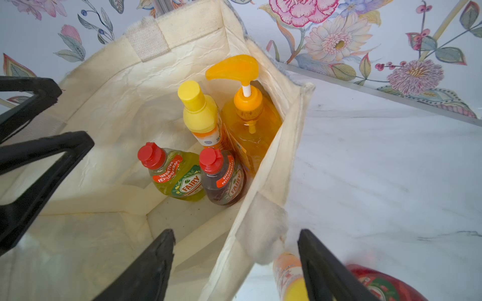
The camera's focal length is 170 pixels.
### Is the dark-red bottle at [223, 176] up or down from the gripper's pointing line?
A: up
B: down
B

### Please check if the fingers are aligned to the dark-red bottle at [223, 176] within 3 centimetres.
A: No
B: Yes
A

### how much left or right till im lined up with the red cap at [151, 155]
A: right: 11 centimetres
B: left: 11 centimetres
B

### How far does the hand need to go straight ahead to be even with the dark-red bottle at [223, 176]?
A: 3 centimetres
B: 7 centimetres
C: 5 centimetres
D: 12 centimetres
D

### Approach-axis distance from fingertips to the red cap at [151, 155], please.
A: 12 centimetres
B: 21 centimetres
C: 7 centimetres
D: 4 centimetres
A

